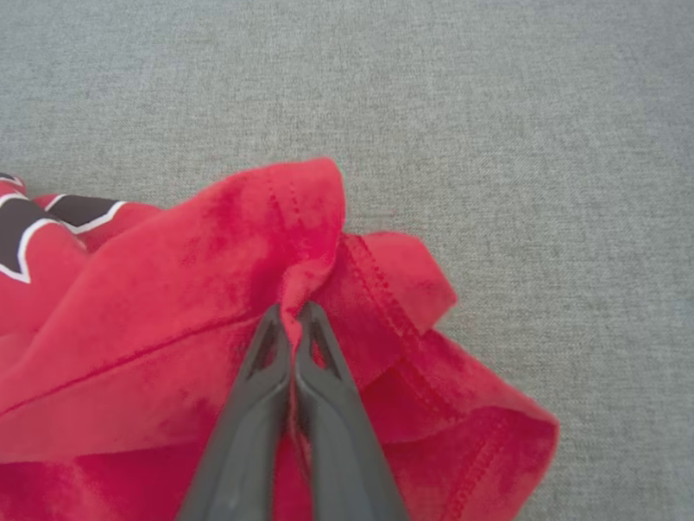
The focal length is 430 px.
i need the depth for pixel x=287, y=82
18.1 cm
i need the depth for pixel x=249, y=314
10.7 cm
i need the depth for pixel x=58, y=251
11.7 cm
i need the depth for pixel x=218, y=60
18.9 cm
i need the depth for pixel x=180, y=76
18.6 cm
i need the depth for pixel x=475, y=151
16.2 cm
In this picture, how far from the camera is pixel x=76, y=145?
17.1 cm
